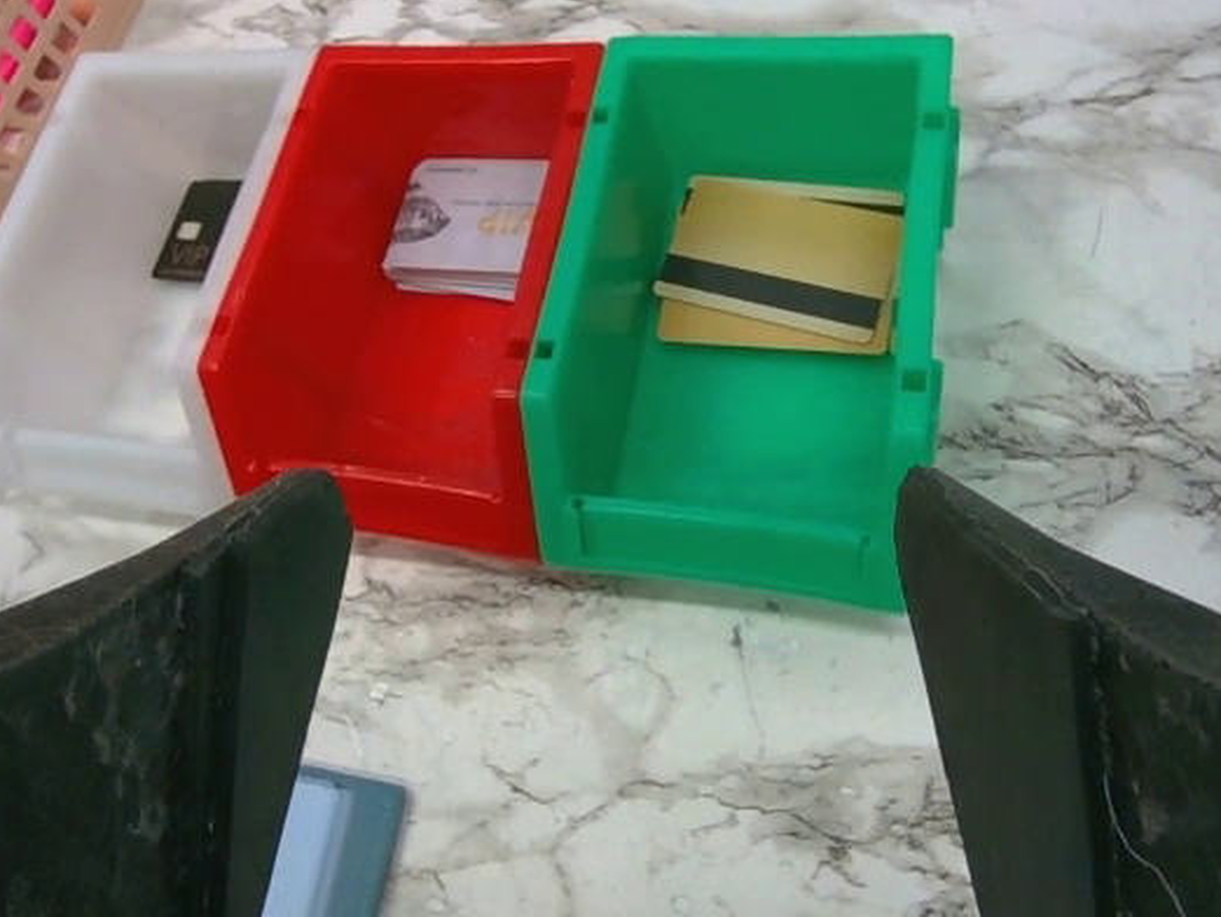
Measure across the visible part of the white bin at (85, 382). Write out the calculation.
True size ≈ 18.7 cm
Opposite edges: (67, 498), (151, 50)
Size in the image = √((151 − 67)² + (498 − 50)²) = 456 px
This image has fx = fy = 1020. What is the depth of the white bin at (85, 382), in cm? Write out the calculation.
Distance from the camera = focal length × true size / size in the image = 1020 × 18.7 / 456 = 41.8 cm
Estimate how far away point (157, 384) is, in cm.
44.7
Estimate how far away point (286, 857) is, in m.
0.342
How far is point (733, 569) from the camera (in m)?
0.320
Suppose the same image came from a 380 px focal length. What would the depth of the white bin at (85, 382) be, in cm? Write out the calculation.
Distance from the camera = focal length × true size / size in the image = 380 × 18.7 / 456 = 15.6 cm
